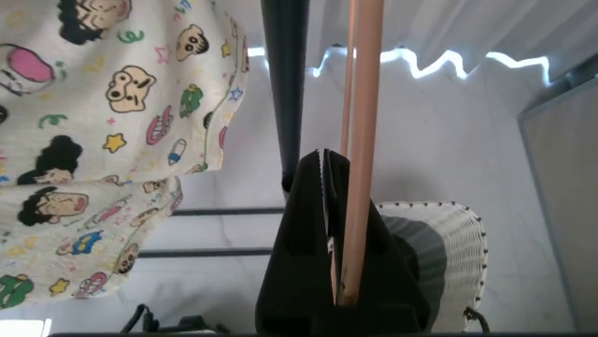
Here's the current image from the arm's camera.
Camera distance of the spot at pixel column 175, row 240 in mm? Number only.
1058
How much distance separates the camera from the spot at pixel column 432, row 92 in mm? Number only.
1223
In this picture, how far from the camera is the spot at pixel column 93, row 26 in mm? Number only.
247
